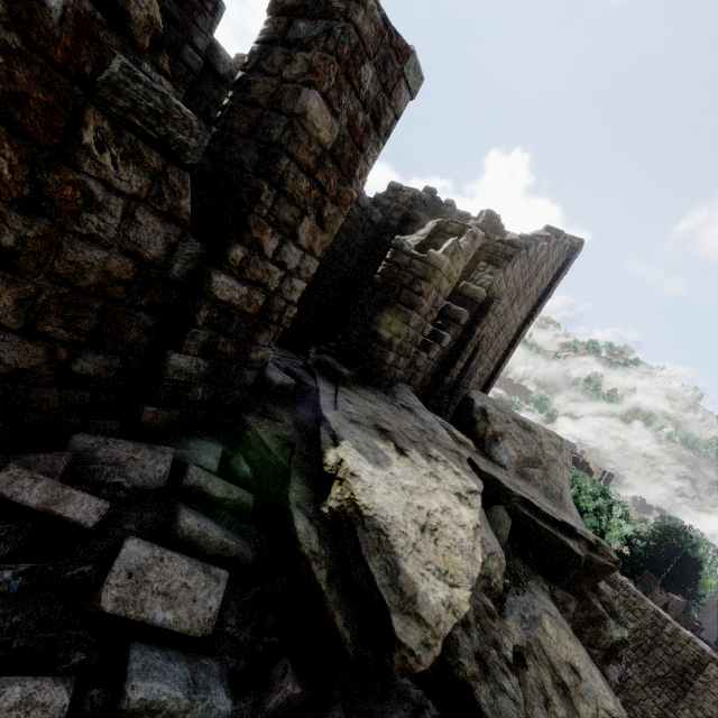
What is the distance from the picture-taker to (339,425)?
17.1ft

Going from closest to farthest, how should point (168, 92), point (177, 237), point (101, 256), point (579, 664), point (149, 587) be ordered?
1. point (149, 587)
2. point (168, 92)
3. point (101, 256)
4. point (177, 237)
5. point (579, 664)

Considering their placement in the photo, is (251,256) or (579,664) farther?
(579,664)

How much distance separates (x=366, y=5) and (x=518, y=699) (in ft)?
26.0

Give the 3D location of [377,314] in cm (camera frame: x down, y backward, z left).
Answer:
(-99, -803, -41)

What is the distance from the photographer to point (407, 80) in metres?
4.27

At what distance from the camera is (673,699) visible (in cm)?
1895

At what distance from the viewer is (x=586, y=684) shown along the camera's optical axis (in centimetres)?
505

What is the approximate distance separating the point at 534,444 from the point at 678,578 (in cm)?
4238

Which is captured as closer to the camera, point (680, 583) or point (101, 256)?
point (101, 256)

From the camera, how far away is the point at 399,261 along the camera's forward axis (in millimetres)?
7984

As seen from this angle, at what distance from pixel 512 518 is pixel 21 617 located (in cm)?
1089

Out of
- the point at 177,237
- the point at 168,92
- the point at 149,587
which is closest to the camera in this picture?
the point at 149,587

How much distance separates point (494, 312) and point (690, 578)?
45.7 m

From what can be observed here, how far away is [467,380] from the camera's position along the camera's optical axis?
17.1 metres

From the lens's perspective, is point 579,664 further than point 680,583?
No

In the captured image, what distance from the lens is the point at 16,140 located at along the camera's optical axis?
2385mm

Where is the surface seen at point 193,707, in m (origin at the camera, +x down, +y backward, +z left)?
(2.31, -2.38, 1.10)

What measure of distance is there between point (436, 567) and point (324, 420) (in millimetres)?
2391

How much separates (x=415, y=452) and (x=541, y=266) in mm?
14460

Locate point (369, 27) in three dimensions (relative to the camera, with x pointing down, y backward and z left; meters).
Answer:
(-3.30, -3.57, -0.11)

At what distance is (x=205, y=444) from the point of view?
174 inches

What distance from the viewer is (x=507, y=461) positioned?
12.0 metres
